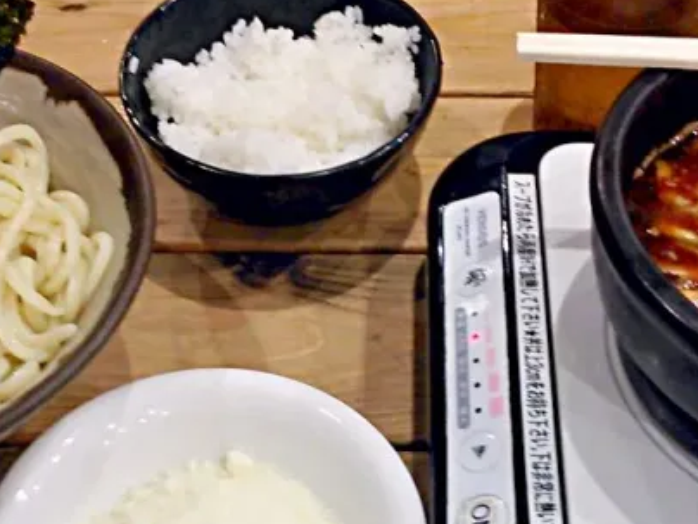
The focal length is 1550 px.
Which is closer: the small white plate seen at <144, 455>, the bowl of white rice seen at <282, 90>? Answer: The small white plate.
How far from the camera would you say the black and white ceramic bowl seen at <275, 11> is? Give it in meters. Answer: Approximately 0.587m.
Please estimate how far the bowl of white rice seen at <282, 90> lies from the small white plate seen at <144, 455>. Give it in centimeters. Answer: Approximately 15.9cm.
